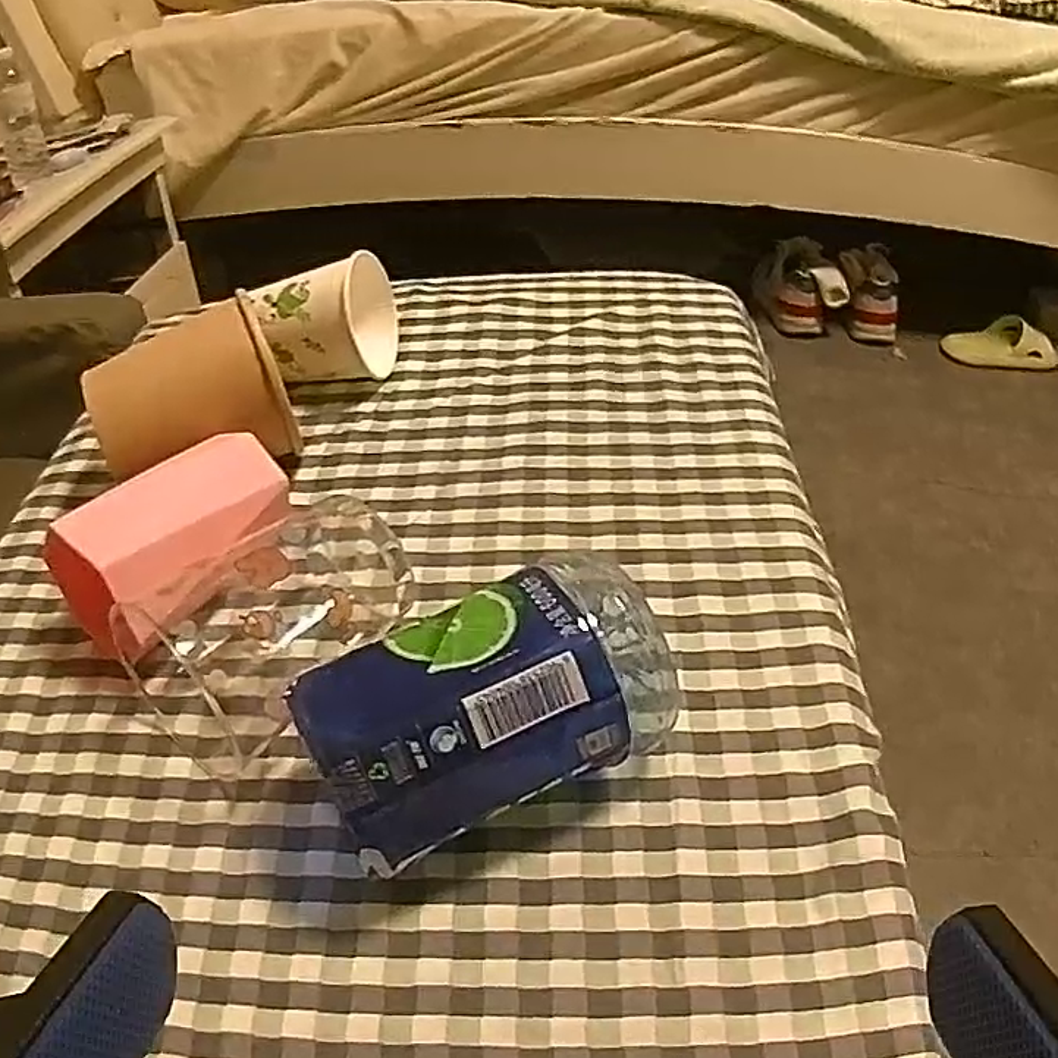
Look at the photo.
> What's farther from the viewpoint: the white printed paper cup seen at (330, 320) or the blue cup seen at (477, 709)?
the white printed paper cup
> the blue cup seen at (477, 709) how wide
61 millimeters
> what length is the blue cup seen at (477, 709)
109 millimeters
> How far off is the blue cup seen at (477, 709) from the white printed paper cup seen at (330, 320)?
270 millimeters
